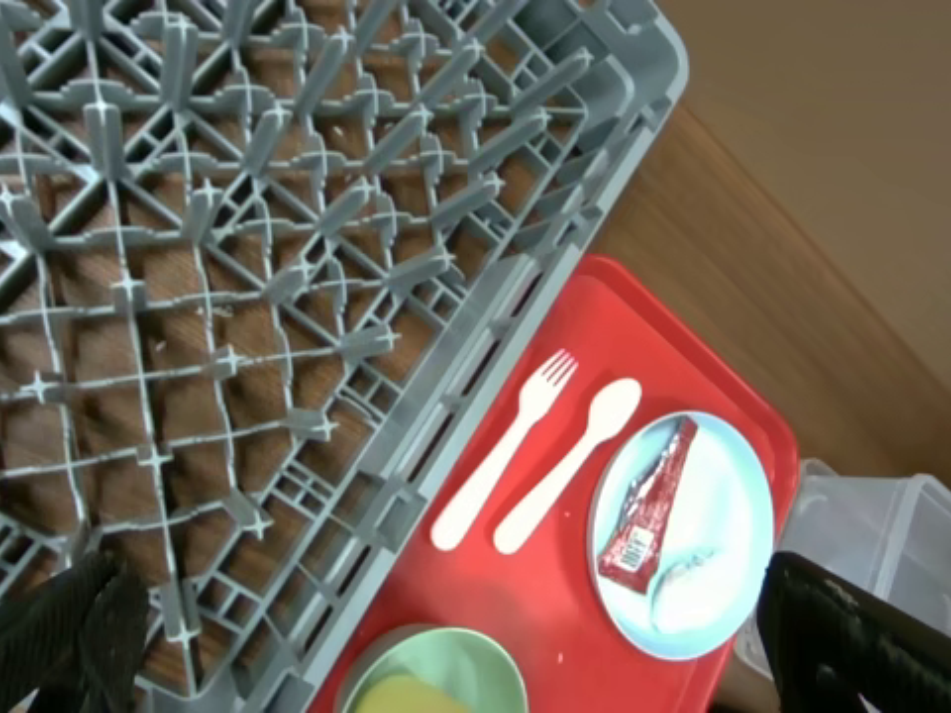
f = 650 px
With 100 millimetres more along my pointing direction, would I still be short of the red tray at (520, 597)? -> yes
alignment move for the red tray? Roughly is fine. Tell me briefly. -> Move 46 millimetres right and 266 millimetres down.
